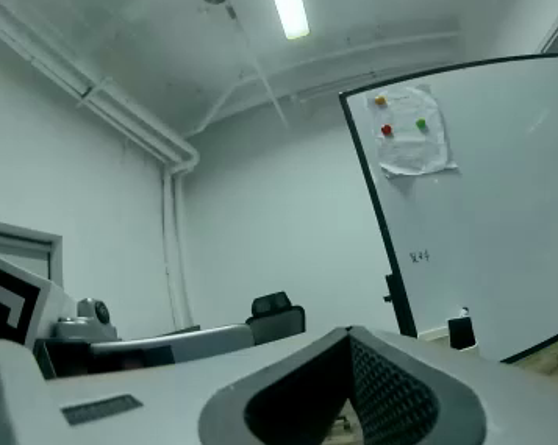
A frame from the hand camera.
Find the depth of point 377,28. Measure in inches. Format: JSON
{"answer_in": 77.2}
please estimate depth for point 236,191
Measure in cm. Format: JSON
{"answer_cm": 264.6}
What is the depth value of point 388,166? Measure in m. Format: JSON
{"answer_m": 0.528}
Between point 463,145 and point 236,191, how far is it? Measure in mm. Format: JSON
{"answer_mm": 2378}
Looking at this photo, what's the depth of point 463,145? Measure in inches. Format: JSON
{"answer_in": 18.1}
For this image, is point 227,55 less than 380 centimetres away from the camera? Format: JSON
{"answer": true}
